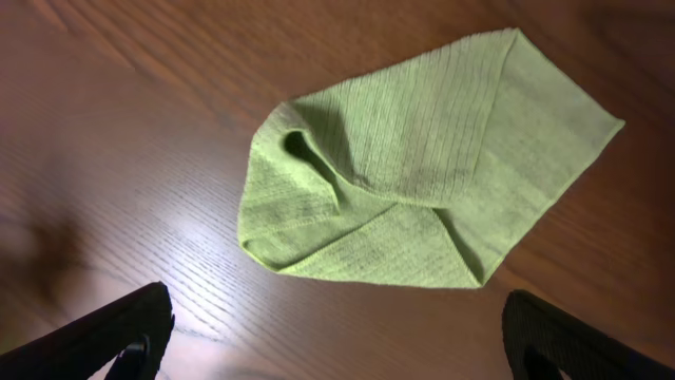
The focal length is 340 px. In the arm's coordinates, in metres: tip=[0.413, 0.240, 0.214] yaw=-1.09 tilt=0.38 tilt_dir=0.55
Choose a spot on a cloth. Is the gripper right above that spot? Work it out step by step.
Cloth: at (401, 181)
Where the gripper would land: (341, 215)
Gap right in the picture ≈ 0.053 m
Gap up in the picture ≈ 0.032 m
Picture right, in the arm's axes = (cos(yaw), sin(yaw)) = (cos(-1.09), sin(-1.09)) = (0.462, -0.887)
Picture up, in the arm's axes = (-sin(yaw), cos(yaw)) = (0.887, 0.462)
Move = gap right × picture right + gap up × picture up = 0.053 × (0.462, -0.887) + 0.032 × (0.887, 0.462) = (0.053, -0.032) m
New position = tip + move = (0.413, 0.240) + (0.053, -0.032) = (0.466, 0.208) m
Length of the move = √(0.053² + (-0.032)²) = 0.062 m
Lined up (within 0.02 m)? 0.062 ≥ 0.02, so no
